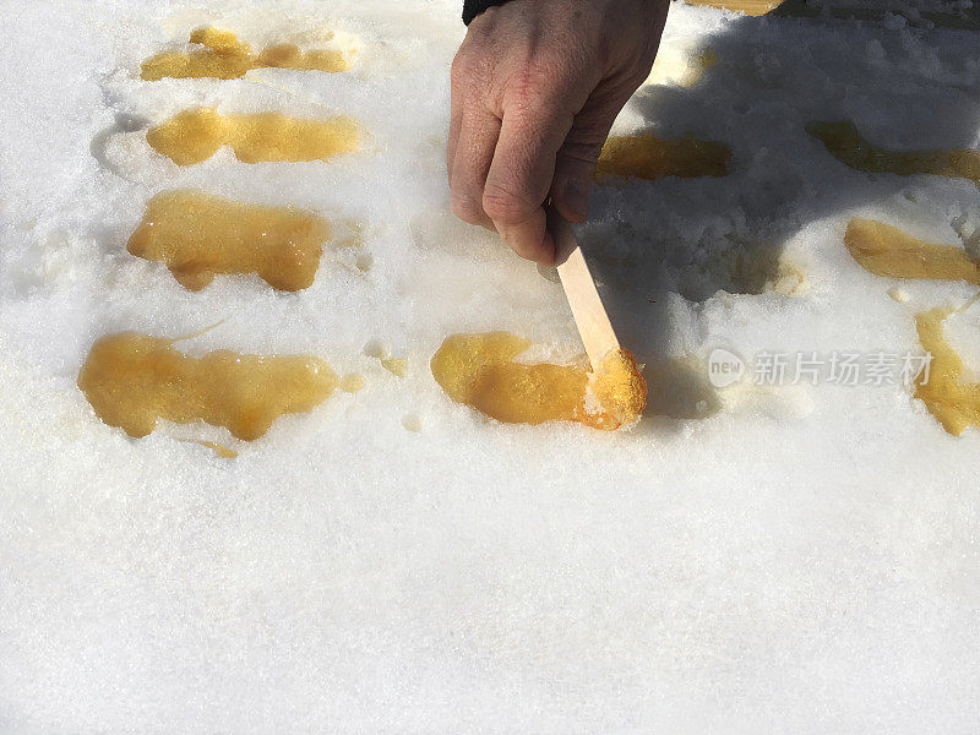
Given the sticky golden candy blob at x=196, y=386 and the spot at pixel x=771, y=45, return the one closer to the camera. Use a full sentence.
Checking the sticky golden candy blob at x=196, y=386 against the spot at pixel x=771, y=45, the one with less depth is the sticky golden candy blob at x=196, y=386.
How far does the camera sit from the wooden popsicle stick at x=581, y=292? Use a full sentence.
The distance from the camera to the wooden popsicle stick at x=581, y=292 is 0.387 m.
Does the spot at pixel x=375, y=33 lie farther from the camera than the spot at pixel x=132, y=262? (Y/N)
Y
What depth would a depth sensor at the camera report for the spot at pixel x=27, y=382? Use a full sentence.
From where the picture was taken, the spot at pixel x=27, y=382 is about 0.380 m away.
